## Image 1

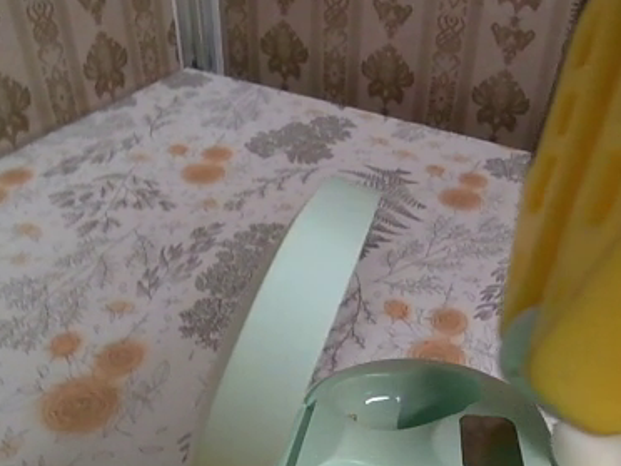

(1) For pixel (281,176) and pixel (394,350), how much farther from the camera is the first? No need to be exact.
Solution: 20 cm
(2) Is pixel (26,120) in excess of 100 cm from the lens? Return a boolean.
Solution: False
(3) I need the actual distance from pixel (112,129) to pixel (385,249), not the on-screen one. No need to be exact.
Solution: 33 cm
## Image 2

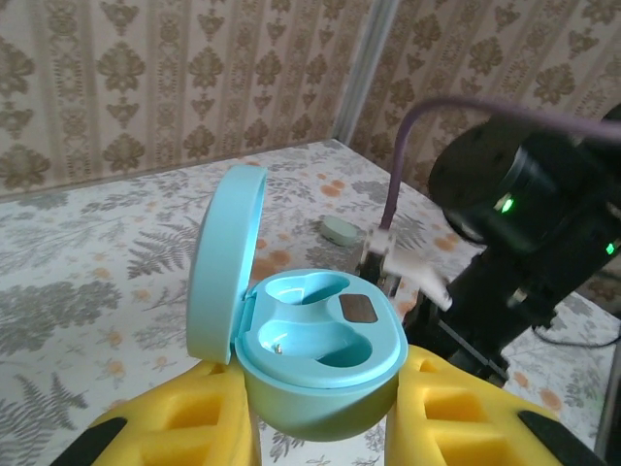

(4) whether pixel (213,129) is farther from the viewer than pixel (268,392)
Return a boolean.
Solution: True
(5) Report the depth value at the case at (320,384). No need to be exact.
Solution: 7 cm
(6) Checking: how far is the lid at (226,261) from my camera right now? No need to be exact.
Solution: 6 cm
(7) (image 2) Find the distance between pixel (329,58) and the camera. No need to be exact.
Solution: 84 cm
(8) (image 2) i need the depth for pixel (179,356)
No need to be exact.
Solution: 39 cm
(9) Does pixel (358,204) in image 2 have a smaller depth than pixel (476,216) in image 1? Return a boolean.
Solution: False
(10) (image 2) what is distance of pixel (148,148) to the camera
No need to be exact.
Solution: 65 cm
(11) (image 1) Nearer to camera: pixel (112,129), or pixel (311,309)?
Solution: Pixel (311,309)
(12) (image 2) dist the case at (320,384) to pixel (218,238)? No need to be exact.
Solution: 3 cm
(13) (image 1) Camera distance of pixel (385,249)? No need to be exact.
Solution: 53 cm
